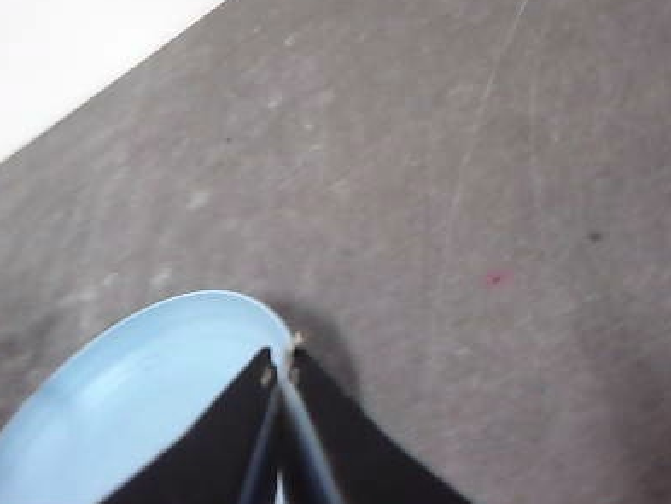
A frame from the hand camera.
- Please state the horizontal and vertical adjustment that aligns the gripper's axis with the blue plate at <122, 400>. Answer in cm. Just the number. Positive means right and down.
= [-7.8, 14.7]
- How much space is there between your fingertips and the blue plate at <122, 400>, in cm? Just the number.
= 26.3
